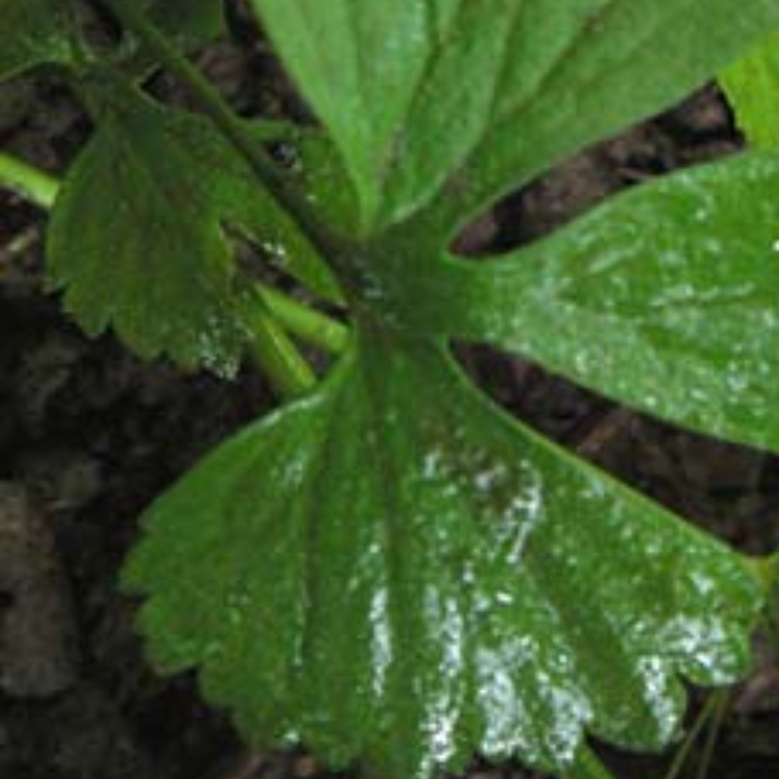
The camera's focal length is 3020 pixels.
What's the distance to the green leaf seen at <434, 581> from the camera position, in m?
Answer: 0.225 m.
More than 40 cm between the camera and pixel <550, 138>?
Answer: No.
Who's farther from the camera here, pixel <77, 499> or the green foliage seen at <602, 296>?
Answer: Pixel <77, 499>.
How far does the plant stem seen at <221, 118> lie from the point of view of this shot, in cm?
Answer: 23.4 cm.
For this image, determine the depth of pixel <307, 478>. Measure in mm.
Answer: 228 mm.
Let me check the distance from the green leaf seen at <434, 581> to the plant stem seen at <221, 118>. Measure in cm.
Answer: 3.9 cm.
